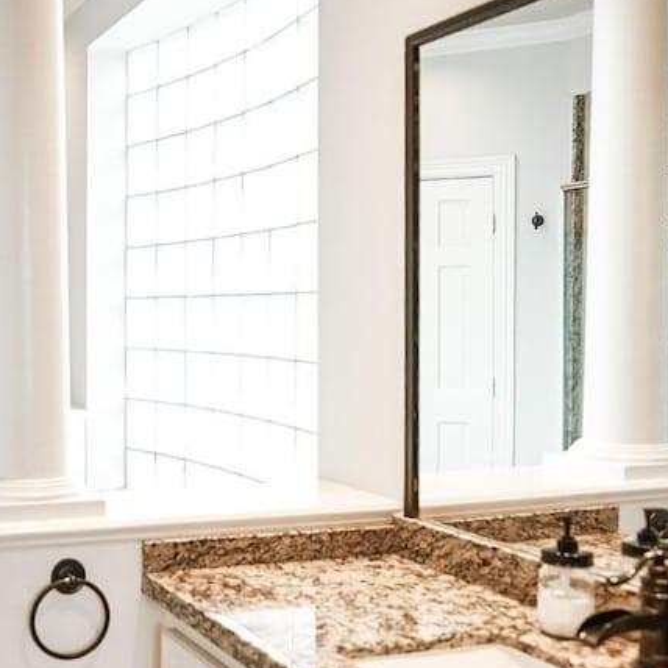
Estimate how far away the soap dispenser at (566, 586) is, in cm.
179.5
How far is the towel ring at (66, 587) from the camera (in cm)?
217.6
